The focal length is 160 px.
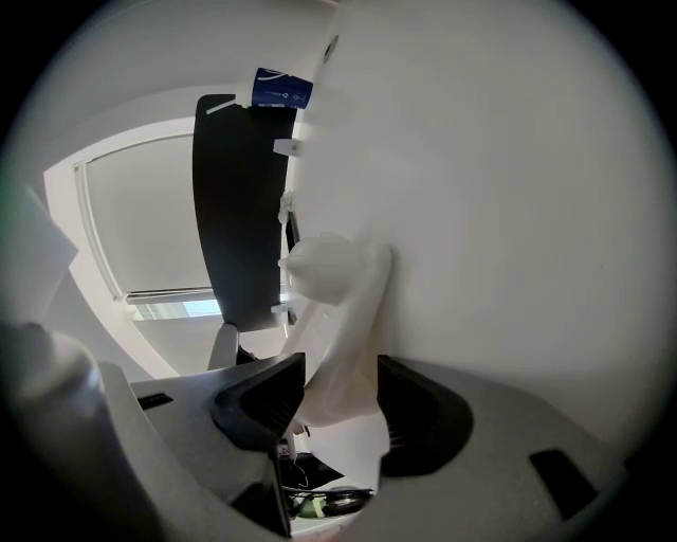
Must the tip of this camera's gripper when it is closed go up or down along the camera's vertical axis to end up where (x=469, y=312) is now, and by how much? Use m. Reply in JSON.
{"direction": "up", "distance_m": 0.036}

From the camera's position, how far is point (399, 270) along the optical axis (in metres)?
0.093

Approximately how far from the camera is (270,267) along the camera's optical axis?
500mm

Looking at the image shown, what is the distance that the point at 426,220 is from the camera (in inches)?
2.92

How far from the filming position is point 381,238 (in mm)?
106

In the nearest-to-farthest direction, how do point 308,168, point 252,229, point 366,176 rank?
1. point 366,176
2. point 308,168
3. point 252,229

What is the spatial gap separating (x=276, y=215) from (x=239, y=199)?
107 mm

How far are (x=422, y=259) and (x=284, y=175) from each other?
1.366 feet

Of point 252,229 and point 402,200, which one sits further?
point 252,229

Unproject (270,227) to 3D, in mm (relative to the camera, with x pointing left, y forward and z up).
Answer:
(195, 425, 133)

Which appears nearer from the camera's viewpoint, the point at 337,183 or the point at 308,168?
the point at 337,183

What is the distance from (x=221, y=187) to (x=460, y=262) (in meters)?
0.468

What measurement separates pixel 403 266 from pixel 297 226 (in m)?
0.282

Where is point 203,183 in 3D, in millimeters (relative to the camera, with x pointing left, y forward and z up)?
(323, 284, 216)

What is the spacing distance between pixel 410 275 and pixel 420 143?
0.076 meters

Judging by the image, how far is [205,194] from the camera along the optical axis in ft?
0.983

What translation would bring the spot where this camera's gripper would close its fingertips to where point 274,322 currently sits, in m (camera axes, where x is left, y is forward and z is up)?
(0.276, 0.553, -0.161)

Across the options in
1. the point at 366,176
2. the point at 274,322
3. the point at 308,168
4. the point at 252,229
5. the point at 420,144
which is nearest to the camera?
the point at 420,144

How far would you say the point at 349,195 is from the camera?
0.138 metres

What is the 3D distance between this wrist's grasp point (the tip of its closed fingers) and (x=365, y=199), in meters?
0.115

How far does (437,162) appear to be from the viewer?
0.063 m

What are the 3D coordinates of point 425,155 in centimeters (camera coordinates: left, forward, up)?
(-4.7, 6.8, 6.4)

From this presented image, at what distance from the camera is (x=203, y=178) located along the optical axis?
0.277 metres

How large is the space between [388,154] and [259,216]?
401mm

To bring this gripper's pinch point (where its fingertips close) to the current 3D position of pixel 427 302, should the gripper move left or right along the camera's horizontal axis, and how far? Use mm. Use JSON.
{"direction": "right", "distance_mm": 54}

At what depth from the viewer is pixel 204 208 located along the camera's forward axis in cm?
31.6
